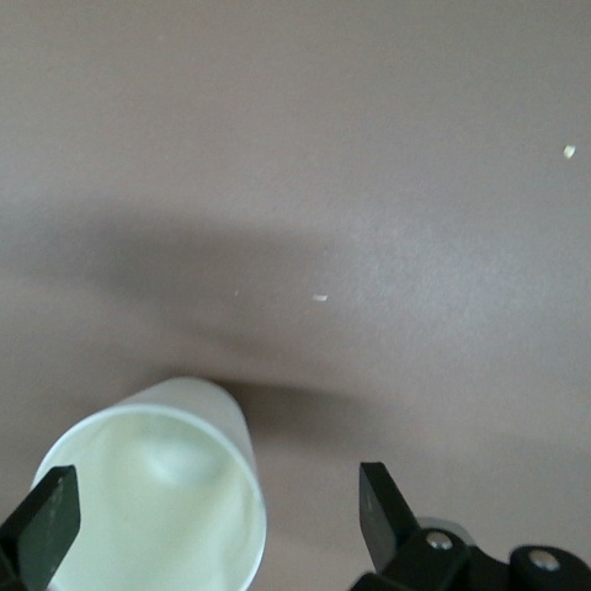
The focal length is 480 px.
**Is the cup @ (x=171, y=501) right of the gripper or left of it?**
The lateral correction needed for the cup @ (x=171, y=501) is to the left.

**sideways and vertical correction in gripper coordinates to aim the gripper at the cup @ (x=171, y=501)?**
Aligning the claw with the cup @ (x=171, y=501) in gripper coordinates takes 2.5 cm to the left and 3.9 cm down.

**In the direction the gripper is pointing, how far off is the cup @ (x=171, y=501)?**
In the gripper's forward direction, the gap from the tips to the cup @ (x=171, y=501) measures 4.8 cm.

